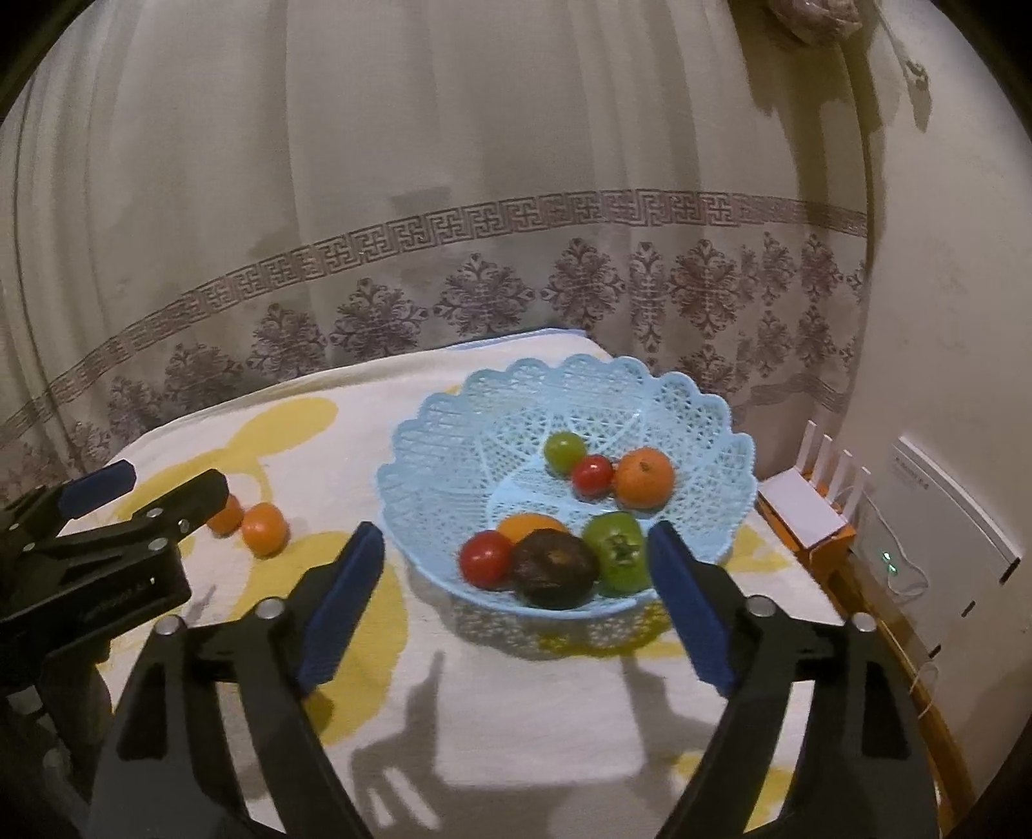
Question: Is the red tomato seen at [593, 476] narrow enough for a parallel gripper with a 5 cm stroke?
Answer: yes

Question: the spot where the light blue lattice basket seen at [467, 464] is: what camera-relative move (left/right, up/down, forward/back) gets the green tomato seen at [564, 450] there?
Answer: left: 6.5 cm / down: 1.1 cm / forward: 1.5 cm

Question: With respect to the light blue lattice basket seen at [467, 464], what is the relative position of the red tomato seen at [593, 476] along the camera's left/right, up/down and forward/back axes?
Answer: right: 8.1 cm / down: 0.4 cm / back: 3.5 cm

